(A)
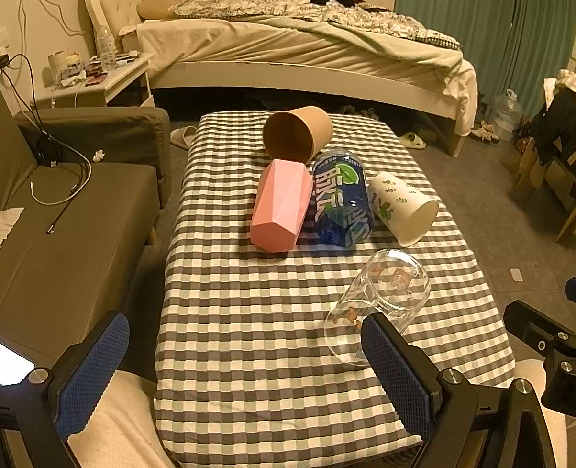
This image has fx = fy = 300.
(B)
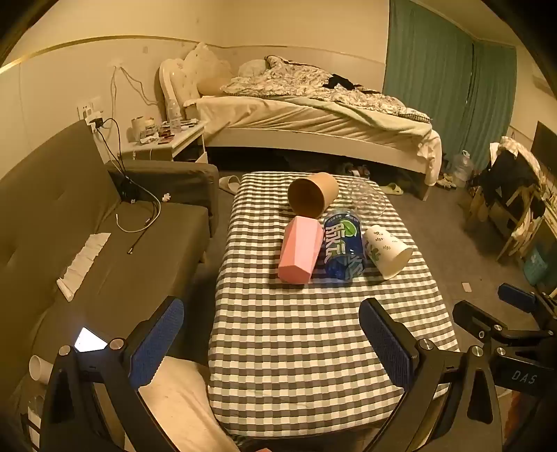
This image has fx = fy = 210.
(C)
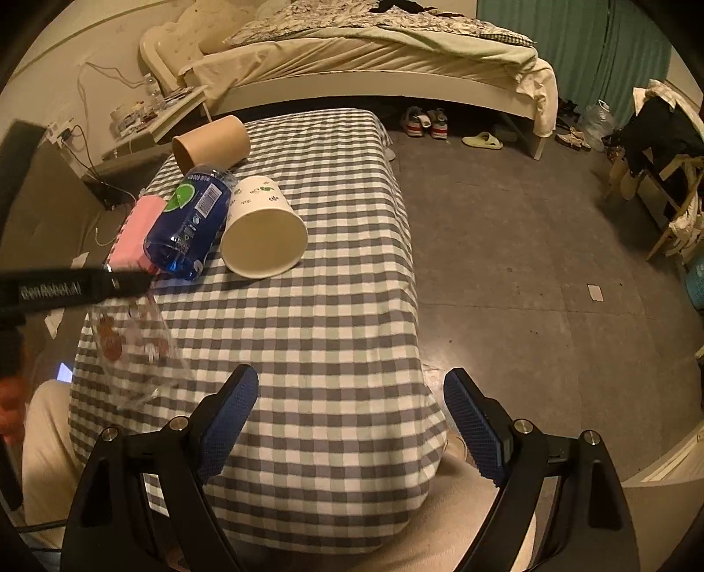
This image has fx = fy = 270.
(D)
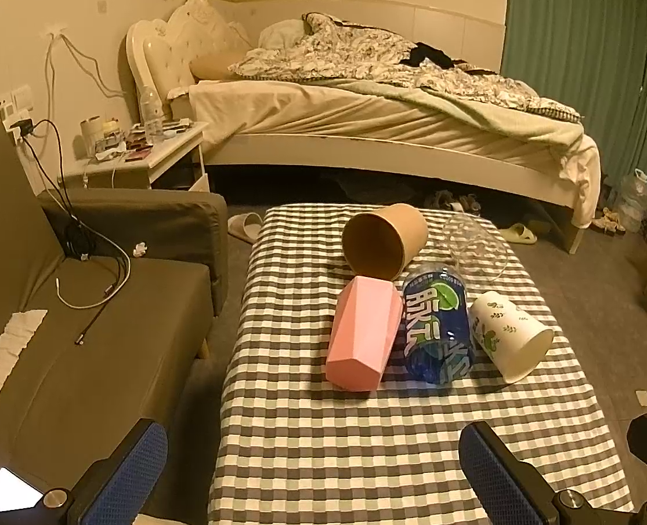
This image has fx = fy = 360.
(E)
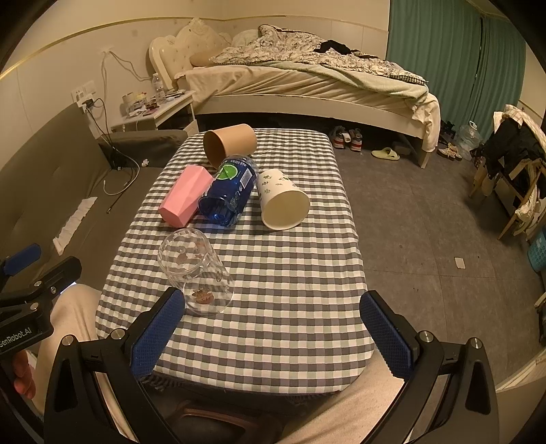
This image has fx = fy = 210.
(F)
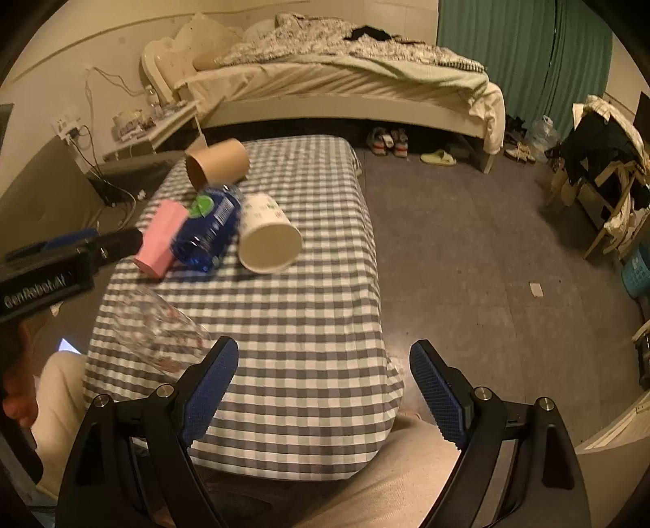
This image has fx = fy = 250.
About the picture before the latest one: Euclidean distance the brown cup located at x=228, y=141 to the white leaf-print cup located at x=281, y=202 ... 181 millimeters.
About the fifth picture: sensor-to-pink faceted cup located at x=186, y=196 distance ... 304 millimeters.
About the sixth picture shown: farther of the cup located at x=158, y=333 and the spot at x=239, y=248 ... The spot at x=239, y=248.
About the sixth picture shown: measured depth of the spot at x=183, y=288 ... 284 millimeters.
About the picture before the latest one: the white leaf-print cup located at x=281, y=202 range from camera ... 282 millimeters.
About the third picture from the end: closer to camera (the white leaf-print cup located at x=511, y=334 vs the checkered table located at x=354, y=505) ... The checkered table.
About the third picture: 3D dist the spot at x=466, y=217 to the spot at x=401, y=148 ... 532 millimeters.
